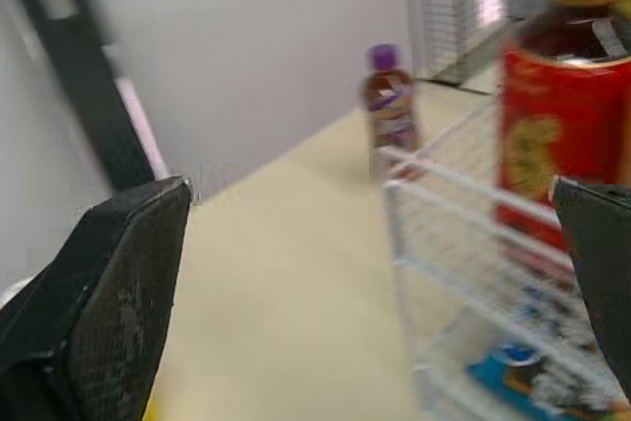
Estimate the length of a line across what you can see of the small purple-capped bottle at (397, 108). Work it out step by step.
Real size ≈ 5.1 cm
Endpoints: (367, 112), (415, 106)
Apparent size = √((415 − 367)² + (112 − 106)²) = 48 px
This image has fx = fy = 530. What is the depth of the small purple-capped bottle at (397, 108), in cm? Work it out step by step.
Distance from the camera = focal length × real size ÷ apparent size = 530 × 5.1 ÷ 48 = 56.3 cm
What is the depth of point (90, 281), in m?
0.063
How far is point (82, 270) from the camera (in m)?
0.065
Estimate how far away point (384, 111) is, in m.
0.553
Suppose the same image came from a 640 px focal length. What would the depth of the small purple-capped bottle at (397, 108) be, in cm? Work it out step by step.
Distance from the camera = focal length × real size ÷ apparent size = 640 × 5.1 ÷ 48 = 68.0 cm
